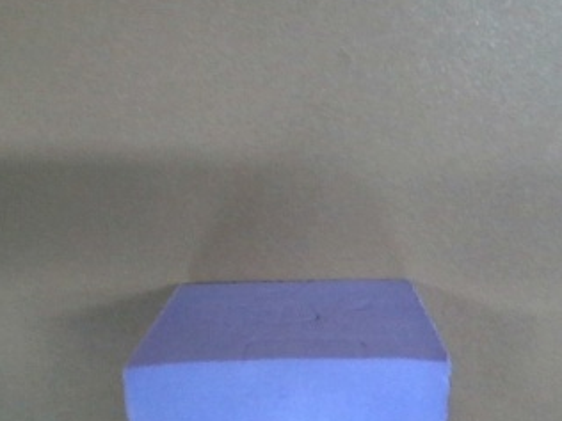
- point (27, 13) distance from viewpoint (m): 0.176
- point (395, 293) distance from viewpoint (m): 0.165
- point (45, 242) distance from viewpoint (m): 0.183
- point (411, 297) distance from viewpoint (m): 0.162
- point (477, 194) distance from viewpoint (m): 0.174
- point (258, 356) distance from viewpoint (m): 0.122
